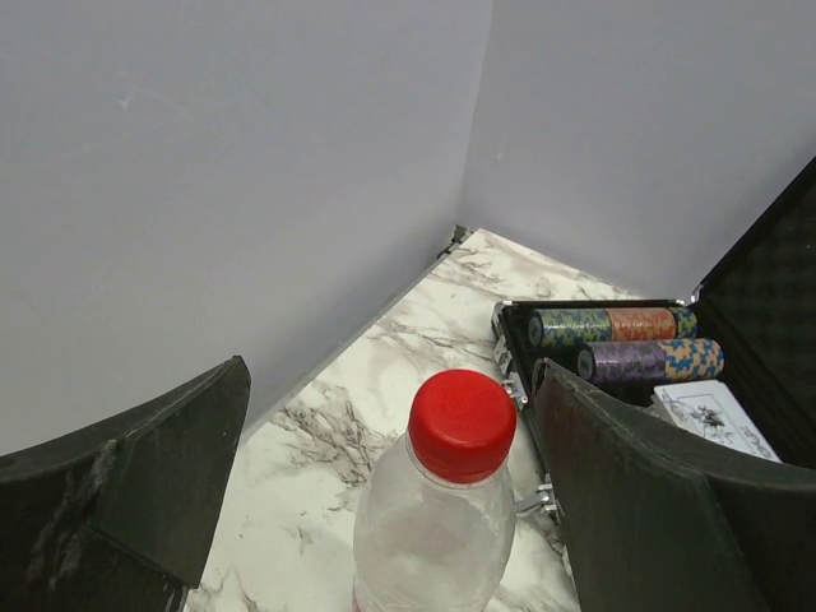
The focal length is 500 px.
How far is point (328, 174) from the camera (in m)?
0.389
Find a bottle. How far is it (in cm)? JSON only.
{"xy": [435, 525], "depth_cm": 16.2}
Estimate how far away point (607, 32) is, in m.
0.464
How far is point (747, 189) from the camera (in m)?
0.467
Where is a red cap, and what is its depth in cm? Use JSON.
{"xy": [463, 413], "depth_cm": 13.6}
